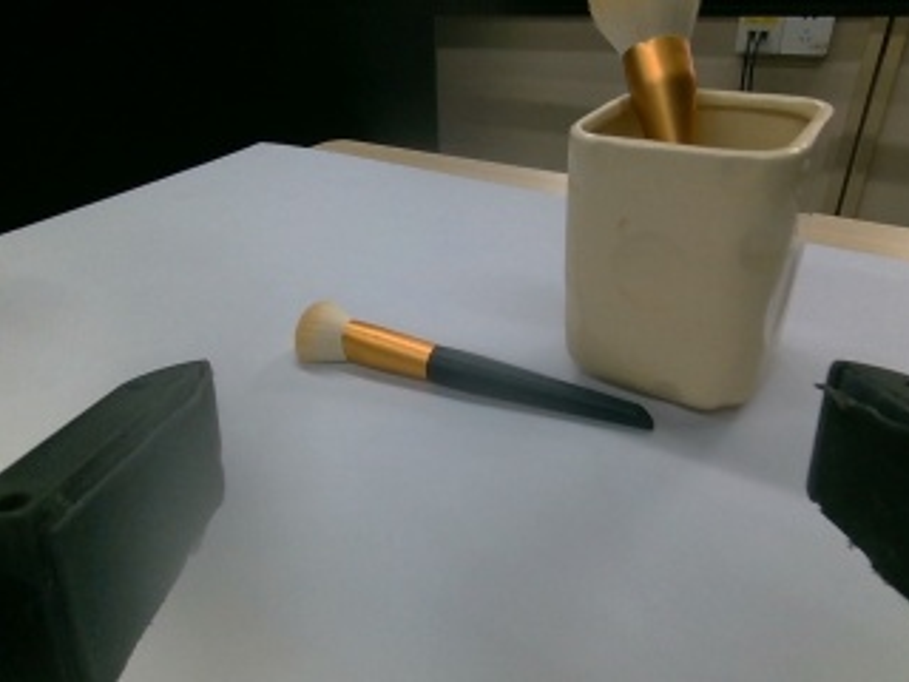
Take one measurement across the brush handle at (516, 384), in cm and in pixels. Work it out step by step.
Actual span: about 9.7 cm
Edges: (427, 362), (650, 418)
Span in the image = sqrt((650 - 427)^2 + (418 - 362)^2) = 230 px
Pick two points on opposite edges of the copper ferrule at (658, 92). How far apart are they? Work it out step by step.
Actual span: about 2.4 cm
Edges: (633, 97), (694, 85)
Span in the image = sqrt((694 - 633)^2 + (97 - 85)^2) = 62 px
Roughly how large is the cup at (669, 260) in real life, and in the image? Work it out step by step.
Actual span: about 12.9 cm
Edges: (641, 390), (707, 93)
Span in the image = sqrt((707 - 641)^2 + (390 - 93)^2) = 304 px
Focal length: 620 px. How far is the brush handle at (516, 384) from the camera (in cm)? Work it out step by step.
Depth = focal length * actual span / span in the image = 620 * 9.7 / 230 = 26.1 cm
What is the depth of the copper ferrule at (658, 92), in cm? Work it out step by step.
Depth = focal length * actual span / span in the image = 620 * 2.4 / 62 = 24.0 cm
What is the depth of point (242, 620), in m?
0.191
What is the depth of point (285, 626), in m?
0.189
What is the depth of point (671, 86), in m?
0.246
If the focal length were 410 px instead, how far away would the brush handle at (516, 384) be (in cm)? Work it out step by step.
Depth = focal length * actual span / span in the image = 410 * 9.7 / 230 = 17.3 cm
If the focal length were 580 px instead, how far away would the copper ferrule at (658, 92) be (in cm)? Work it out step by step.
Depth = focal length * actual span / span in the image = 580 * 2.4 / 62 = 22.5 cm
